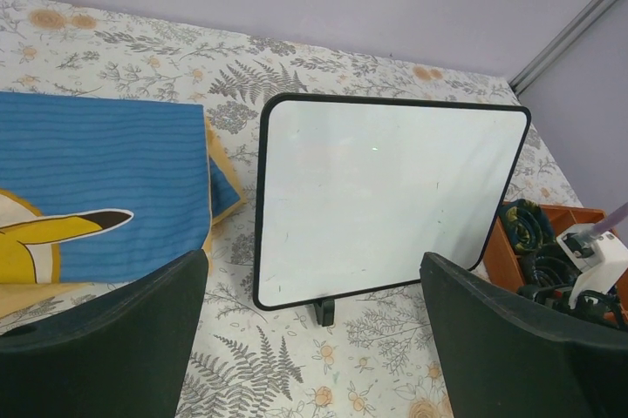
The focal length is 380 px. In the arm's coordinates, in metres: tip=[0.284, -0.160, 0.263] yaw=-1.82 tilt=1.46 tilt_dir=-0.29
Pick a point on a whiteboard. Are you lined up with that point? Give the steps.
Whiteboard: pixel (385, 170)
Spot straight below the gripper: (226, 373)
Gap right in the image ≈ 0.105 m
Gap up in the image ≈ 0.161 m
Image right, in the arm's axes = (cos(yaw), sin(yaw)) = (cos(-1.82), sin(-1.82)) = (-0.247, -0.969)
Image up, in the arm's axes = (-sin(yaw), cos(yaw)) = (0.969, -0.247)
Move = gap right · image right + gap up · image up = 0.105 · (-0.247, -0.969) + 0.161 · (0.969, -0.247) = (0.130, -0.142) m
Target = tip + move = (0.284, -0.160) + (0.130, -0.142) = (0.414, -0.302) m
Length of the move = √(0.130² + (-0.142)²) = 0.193 m
Lined up (within 0.02 m)? 0.193 ≥ 0.02, so no
